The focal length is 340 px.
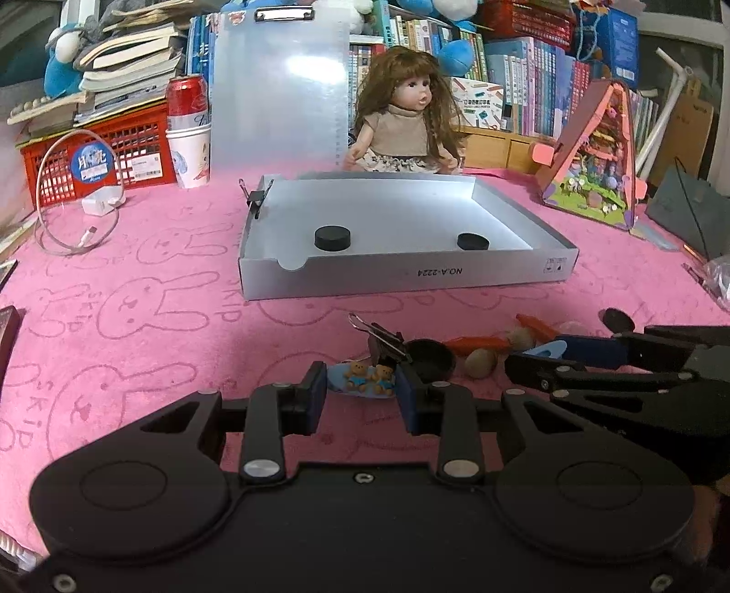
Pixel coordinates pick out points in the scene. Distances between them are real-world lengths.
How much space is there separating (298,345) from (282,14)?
0.54 metres

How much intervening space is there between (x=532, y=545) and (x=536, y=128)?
2.639ft

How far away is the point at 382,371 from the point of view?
0.15 meters

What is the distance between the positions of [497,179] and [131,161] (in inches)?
27.28

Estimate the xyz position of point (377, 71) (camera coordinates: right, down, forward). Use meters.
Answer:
(0.021, -0.328, 0.442)

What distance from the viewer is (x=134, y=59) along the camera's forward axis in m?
0.37

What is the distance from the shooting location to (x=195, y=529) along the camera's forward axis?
1.55 inches

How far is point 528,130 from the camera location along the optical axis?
62.0 cm

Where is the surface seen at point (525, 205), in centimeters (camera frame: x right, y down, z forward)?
(26.0, -13.4, 49.5)

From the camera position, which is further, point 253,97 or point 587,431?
point 253,97

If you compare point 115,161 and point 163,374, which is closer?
point 163,374

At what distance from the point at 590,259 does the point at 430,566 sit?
41.8 centimetres

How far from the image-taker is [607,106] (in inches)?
14.83

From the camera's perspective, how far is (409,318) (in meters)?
0.24

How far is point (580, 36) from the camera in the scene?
54.0cm

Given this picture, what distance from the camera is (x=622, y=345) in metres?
0.16

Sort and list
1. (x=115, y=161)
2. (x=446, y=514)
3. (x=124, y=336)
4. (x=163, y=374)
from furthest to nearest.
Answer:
(x=115, y=161) > (x=124, y=336) > (x=163, y=374) > (x=446, y=514)

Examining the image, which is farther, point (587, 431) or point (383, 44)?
point (383, 44)

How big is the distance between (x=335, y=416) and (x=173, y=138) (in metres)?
0.48

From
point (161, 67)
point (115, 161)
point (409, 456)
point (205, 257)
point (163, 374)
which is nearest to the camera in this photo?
point (409, 456)

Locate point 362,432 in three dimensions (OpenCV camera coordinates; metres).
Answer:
(-0.001, 0.073, 0.161)

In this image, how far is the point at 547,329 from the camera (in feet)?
0.73

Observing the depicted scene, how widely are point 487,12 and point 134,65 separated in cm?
73.6
